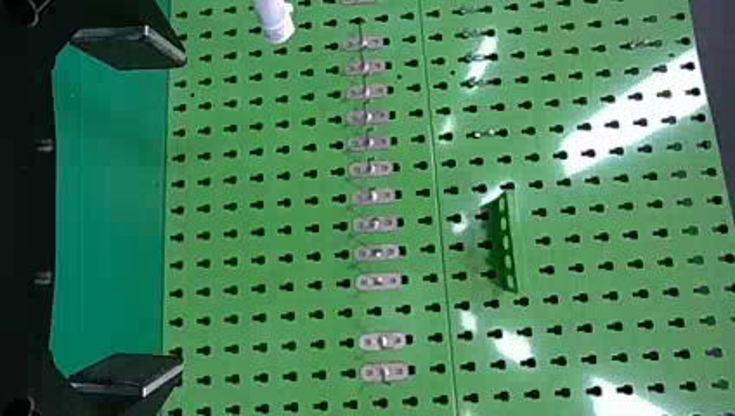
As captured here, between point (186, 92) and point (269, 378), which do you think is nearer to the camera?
point (269, 378)

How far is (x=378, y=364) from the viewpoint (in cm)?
62.8

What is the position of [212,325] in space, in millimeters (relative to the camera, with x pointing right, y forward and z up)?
(-275, 652, -199)

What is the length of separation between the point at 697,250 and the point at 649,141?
7.98 inches

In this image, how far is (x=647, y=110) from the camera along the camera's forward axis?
2.189ft

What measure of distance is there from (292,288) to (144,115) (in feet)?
1.31

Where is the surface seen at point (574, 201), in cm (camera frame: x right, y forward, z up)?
(35.8, 65.0, 1.7)

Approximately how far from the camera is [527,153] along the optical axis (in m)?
0.67

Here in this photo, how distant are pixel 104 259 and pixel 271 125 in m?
0.35

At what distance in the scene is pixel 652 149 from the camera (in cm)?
65.6

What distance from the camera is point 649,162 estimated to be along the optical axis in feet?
2.14

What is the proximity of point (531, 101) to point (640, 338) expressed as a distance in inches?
17.52

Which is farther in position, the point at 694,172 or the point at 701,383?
the point at 694,172

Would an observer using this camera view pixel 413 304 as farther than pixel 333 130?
No

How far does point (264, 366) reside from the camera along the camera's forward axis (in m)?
0.64

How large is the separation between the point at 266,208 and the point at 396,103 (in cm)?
30.7

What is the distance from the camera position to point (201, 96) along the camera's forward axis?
71.7 cm

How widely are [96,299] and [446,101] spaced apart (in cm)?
64.1

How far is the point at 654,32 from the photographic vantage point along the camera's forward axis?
68.8 centimetres

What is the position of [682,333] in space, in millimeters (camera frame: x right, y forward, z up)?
(515, 610, -202)

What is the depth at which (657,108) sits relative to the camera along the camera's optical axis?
2.187 feet
